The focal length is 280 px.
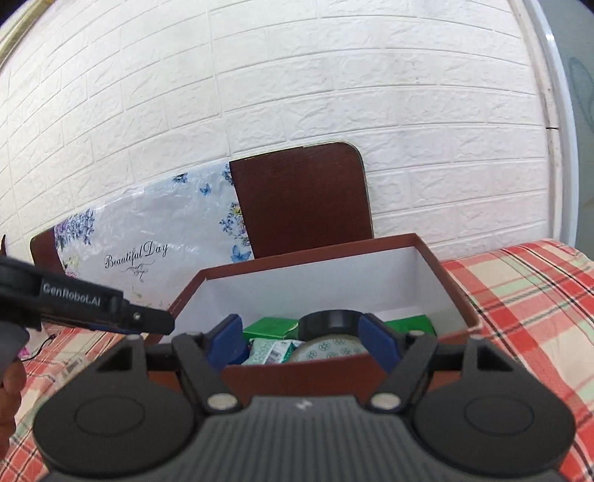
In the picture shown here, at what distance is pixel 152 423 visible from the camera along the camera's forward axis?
0.144 feet

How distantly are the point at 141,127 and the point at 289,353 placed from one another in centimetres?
45.6

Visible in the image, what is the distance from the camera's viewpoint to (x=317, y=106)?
15.85 inches

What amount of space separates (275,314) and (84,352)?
0.388 meters

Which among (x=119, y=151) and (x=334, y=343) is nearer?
(x=334, y=343)

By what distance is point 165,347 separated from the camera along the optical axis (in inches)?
3.28

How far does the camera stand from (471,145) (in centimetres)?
41.6

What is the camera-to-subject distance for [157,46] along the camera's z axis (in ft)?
1.145

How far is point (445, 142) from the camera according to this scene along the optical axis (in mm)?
418

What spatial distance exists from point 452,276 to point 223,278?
338 mm

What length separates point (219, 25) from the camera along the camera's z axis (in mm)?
344

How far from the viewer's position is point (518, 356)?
0.214 m

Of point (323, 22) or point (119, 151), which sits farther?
point (119, 151)

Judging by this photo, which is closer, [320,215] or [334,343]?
[334,343]

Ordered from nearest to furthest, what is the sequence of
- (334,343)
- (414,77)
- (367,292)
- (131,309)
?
(131,309)
(334,343)
(367,292)
(414,77)

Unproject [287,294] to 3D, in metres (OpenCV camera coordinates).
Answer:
(-0.021, 0.050, 0.353)

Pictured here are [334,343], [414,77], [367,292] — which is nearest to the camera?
[334,343]

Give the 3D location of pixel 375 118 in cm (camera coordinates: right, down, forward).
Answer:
(11.8, -22.7, 40.8)

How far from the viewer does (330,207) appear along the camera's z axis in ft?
1.429

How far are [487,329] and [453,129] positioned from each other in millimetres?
349

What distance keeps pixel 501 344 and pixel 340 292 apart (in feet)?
0.687

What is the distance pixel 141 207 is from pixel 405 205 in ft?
1.543

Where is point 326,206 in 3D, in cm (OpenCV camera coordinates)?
(3.6, -7.8, 43.6)
